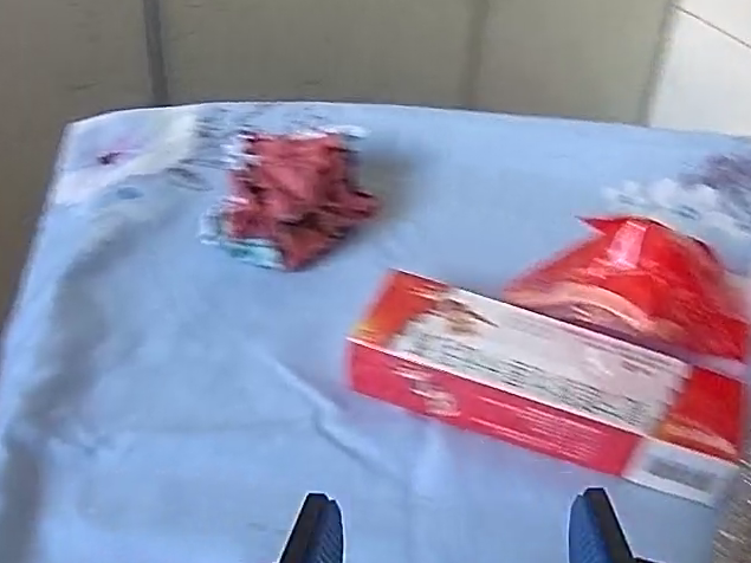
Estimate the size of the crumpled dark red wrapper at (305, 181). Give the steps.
Actual size ≈ 6.0 cm
Edges: (279, 269), (321, 131)
Size in the image = √((321 - 279)² + (269 - 131)²) = 144 px
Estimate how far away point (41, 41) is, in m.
0.553
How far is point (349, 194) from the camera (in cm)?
29.7
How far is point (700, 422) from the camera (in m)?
0.234
